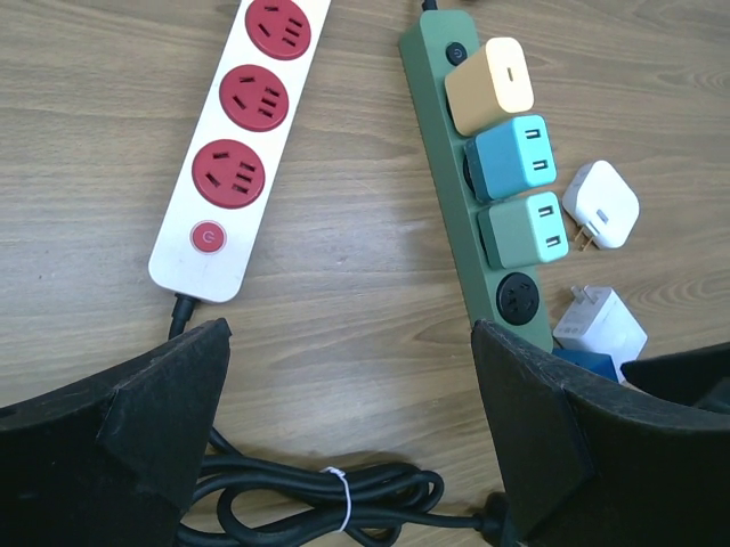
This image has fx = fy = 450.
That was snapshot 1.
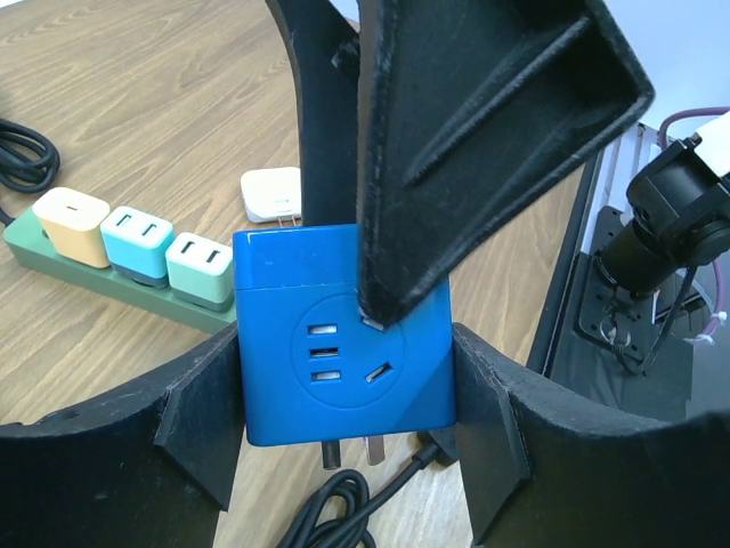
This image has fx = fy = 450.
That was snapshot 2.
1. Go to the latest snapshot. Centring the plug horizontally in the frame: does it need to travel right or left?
right
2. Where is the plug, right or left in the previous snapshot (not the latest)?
right
